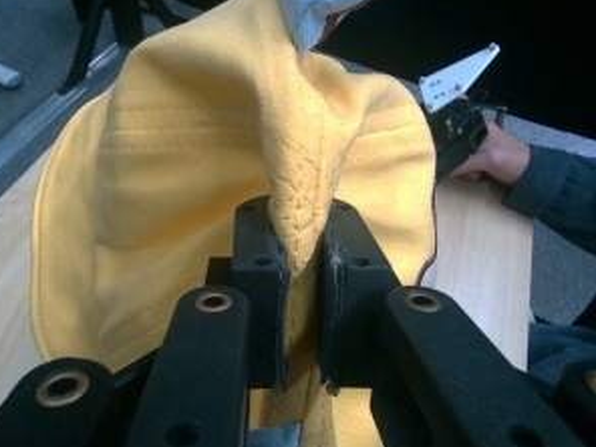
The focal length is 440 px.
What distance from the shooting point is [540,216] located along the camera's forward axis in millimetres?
560

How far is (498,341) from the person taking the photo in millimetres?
476

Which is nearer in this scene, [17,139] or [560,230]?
[560,230]

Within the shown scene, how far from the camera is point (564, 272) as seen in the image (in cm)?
133.3

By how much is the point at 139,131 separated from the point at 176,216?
2.8cm

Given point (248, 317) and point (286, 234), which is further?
point (286, 234)

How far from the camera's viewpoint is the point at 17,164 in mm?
1261

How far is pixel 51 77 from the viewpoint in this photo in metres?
1.495

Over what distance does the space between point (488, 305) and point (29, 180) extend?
550 mm

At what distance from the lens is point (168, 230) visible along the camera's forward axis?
0.447ft

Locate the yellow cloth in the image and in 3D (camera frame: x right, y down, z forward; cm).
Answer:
(228, 180), at (-2.1, -1.3, 12.9)

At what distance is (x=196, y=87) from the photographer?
11.3 cm

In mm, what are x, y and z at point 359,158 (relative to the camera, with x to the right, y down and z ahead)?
(18, -19, 131)

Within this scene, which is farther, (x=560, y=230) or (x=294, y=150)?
(x=560, y=230)

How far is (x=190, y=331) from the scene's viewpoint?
65mm

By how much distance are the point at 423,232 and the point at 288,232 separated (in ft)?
0.211

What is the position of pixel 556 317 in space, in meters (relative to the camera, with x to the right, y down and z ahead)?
(0.688, 0.251, 1.245)

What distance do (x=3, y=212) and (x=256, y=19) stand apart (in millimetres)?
495
